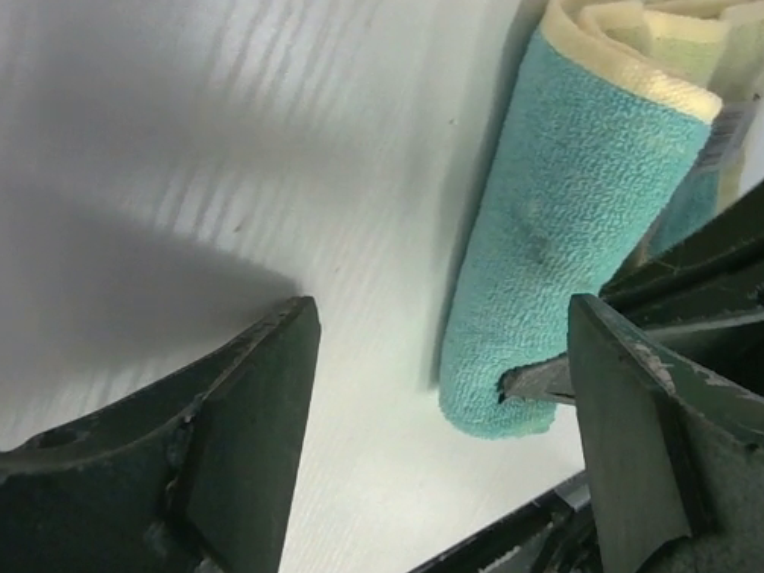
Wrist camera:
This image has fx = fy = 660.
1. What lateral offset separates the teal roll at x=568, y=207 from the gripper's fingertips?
31mm right
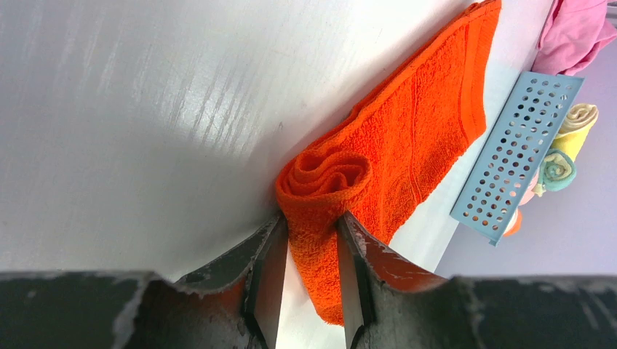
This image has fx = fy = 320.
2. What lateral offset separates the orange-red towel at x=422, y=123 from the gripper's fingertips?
74mm right
